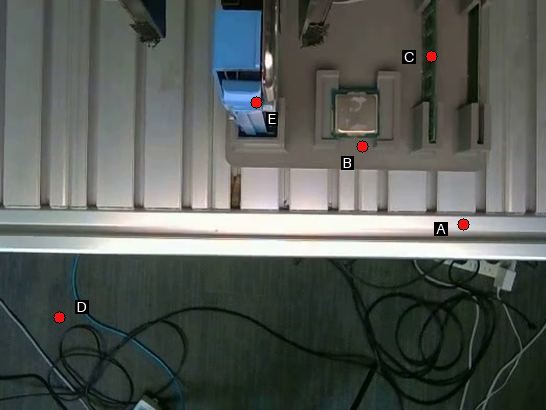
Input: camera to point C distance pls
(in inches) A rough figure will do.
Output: 12 inches
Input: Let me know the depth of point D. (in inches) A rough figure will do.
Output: 47 inches
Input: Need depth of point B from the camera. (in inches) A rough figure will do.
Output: 13 inches
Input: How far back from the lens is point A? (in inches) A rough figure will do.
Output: 13 inches
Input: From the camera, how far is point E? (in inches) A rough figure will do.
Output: 7 inches
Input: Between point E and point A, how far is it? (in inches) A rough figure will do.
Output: 9 inches
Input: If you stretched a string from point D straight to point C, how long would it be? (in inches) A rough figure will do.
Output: 48 inches
